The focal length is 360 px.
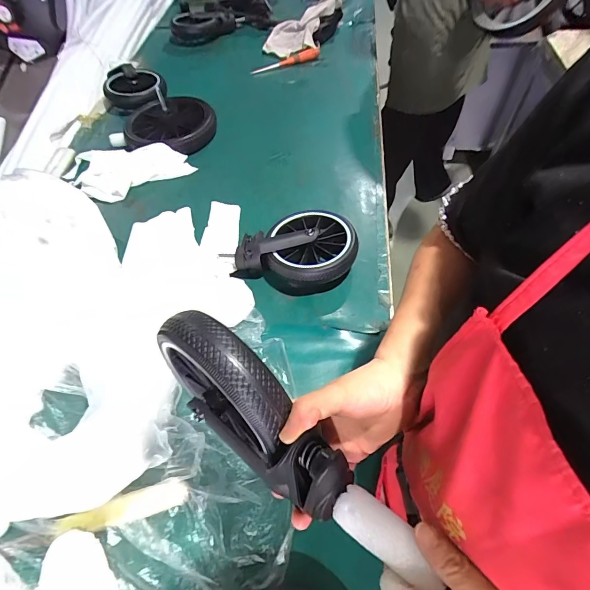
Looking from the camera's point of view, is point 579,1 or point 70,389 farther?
point 579,1

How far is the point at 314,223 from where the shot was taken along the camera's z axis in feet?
2.233

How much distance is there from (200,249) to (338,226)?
0.877ft

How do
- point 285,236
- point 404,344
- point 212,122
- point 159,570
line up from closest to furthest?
point 404,344 → point 159,570 → point 285,236 → point 212,122

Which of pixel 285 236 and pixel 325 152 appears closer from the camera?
pixel 285 236

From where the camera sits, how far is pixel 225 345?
284mm

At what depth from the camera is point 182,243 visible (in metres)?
0.705

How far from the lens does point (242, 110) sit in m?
0.895

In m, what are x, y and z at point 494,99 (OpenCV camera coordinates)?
(0.819, -0.799, 1.489)

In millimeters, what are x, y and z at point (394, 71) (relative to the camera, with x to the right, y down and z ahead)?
(294, -660, 1074)

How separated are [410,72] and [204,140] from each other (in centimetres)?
63.3

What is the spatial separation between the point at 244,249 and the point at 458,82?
37.88 inches

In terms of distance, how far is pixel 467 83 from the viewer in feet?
3.802

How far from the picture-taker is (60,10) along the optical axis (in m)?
1.243

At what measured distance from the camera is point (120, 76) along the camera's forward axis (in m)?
0.920

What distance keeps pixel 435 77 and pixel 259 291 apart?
0.873 meters

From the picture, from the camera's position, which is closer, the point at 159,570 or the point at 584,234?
the point at 584,234

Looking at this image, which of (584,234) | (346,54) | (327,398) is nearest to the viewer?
(584,234)

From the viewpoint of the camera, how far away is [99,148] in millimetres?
835

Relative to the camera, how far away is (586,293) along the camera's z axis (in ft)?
0.565

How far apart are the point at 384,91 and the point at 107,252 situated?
99.3 centimetres

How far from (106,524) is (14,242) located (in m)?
0.507

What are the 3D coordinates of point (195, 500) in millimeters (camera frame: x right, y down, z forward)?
(-122, 251, 445)
